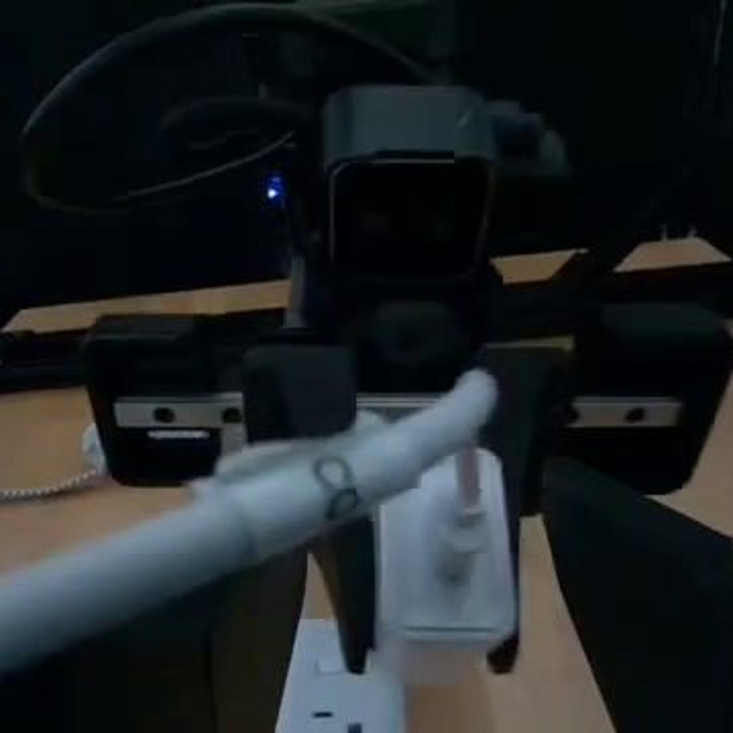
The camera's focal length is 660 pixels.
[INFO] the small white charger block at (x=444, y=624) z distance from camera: 11 centimetres
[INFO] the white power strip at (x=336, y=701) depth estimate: 25 centimetres
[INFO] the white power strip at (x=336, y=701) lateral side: left
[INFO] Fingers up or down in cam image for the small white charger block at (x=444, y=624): down
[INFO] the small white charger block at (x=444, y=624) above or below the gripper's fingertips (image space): below
